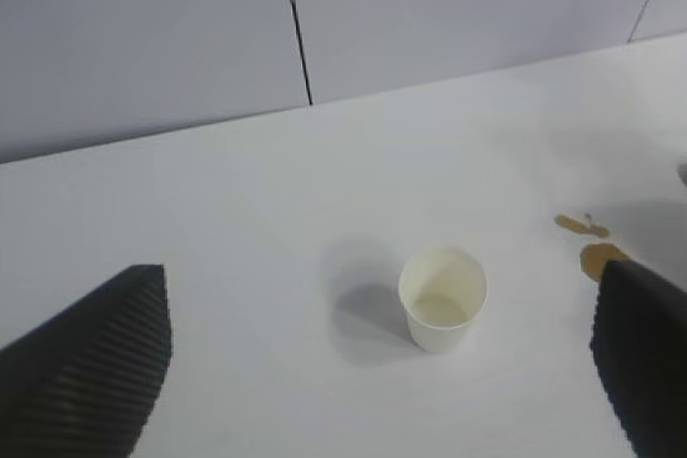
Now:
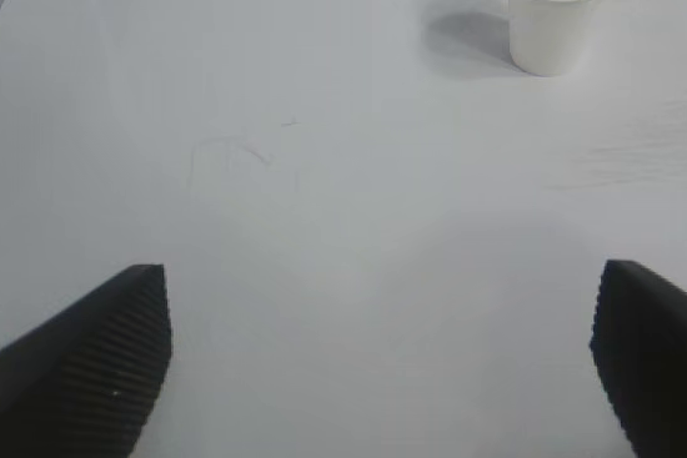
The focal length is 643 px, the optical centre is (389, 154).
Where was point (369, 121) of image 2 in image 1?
[290, 424]
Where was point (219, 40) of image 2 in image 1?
hidden
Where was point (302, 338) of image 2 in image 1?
out of view
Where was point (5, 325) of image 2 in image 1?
out of view
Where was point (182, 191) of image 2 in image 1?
out of view
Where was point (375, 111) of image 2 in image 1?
[295, 411]
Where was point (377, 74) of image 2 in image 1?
[292, 365]
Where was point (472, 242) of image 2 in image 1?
out of view
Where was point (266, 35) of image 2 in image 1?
[182, 329]
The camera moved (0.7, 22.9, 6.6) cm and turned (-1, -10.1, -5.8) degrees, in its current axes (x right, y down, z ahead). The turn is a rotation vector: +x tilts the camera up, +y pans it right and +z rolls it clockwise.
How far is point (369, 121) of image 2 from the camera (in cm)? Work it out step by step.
In image 1: (290, 424)
Lens distortion: small
With the camera's turn undone = (290, 424) rotated by (1, 10.1, 5.8) degrees = (379, 402)
Shift in y = 402 - 121 = 281 px
Pixels from centre = 402 - 154 = 248 px
Depth = (focal length * move down - pixels from centre * move ahead) / shift = (643 * 22.9 - 248 * 6.6) / 281 = (14724.7 - 1636.8) / 281 = 13087.9 / 281 = 46.6 cm
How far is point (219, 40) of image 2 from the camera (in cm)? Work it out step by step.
In image 1: hidden, so can't triangulate
Depth ~ 53.4 cm
